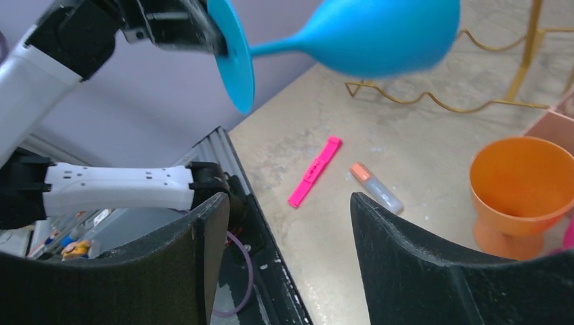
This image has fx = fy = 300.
Q: Would the NumPy slice img[:, img.shape[1] // 2:] include the orange cup?
A: yes
Q: In a mirror-image copy of this photo, is the orange cap at x=359, y=170 to the left or right of the orange cup?
A: right
Q: If the true camera distance of the orange cup were mistakenly recorded as the distance of the orange cap at x=359, y=170, would the recorded value for the orange cap at x=359, y=170 be too high or too low?
A: too low
